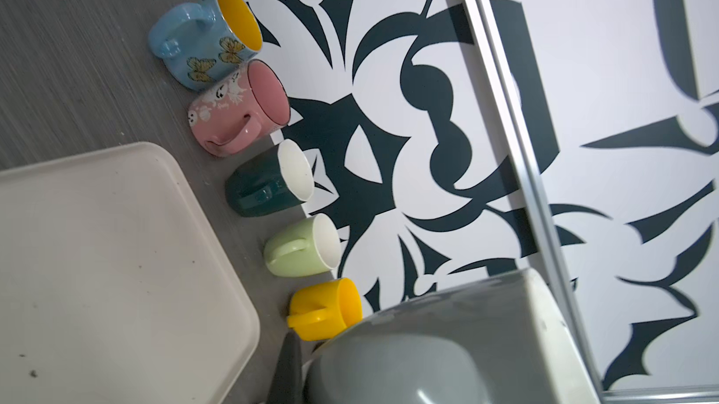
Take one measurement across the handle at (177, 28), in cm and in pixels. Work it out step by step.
Physical span ≈ 7.9 cm
Edge pixels: (151, 51), (203, 7)
Apparent span = √((203 - 151)² + (51 - 7)²) = 68 px
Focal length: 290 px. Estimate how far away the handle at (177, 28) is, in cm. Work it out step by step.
Depth = focal length × physical span / apparent span = 290 × 7.9 / 68 = 33.7 cm
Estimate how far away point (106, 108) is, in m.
0.316
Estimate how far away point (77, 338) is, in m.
0.238
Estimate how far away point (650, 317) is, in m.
0.527
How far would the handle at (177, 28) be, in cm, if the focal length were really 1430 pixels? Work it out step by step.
Depth = focal length × physical span / apparent span = 1430 × 7.9 / 68 = 166.1 cm
